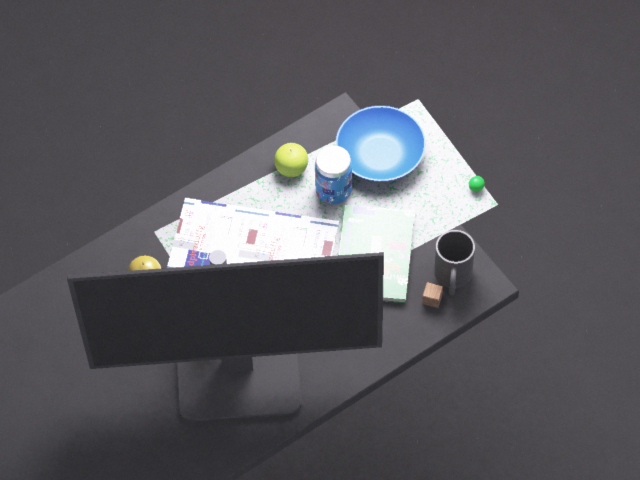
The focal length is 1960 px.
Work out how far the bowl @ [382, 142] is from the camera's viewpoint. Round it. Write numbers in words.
Three hundred seventy-eight centimetres.
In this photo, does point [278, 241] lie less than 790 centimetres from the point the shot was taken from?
Yes.
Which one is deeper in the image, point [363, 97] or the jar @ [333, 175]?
Point [363, 97].
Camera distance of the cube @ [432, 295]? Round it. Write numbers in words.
Three hundred fifty-eight centimetres.
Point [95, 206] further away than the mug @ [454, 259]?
Yes.
